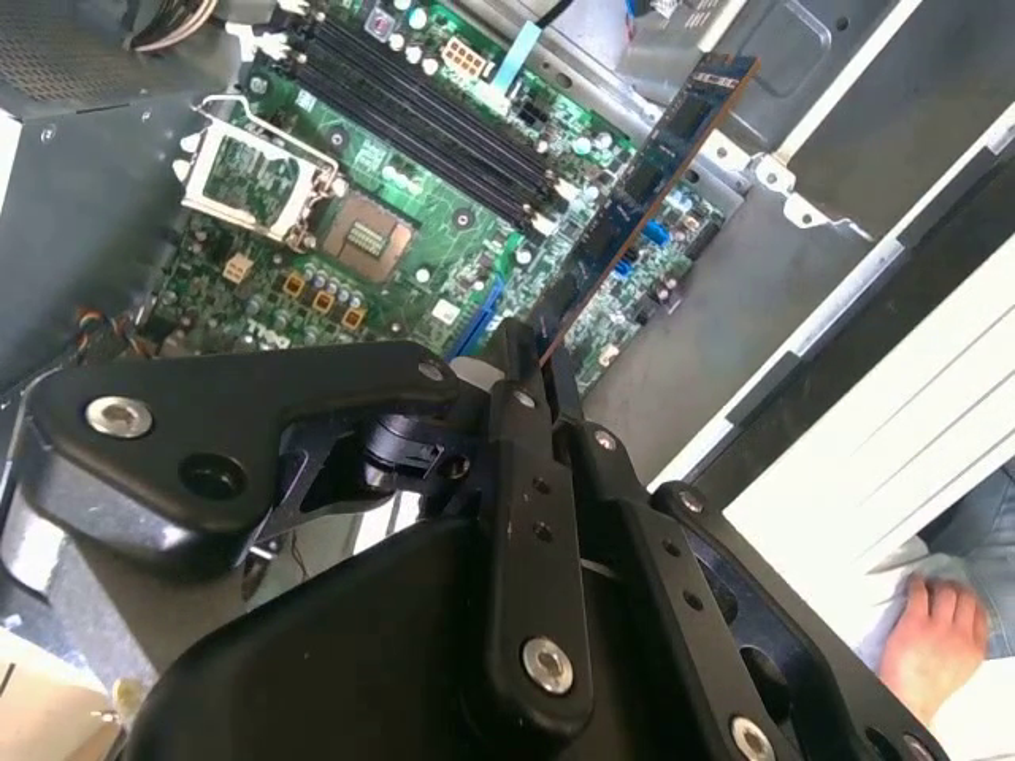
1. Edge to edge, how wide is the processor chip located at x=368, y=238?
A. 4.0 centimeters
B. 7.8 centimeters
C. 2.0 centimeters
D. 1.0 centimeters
A
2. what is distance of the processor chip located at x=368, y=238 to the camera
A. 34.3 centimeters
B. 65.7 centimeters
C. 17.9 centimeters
A
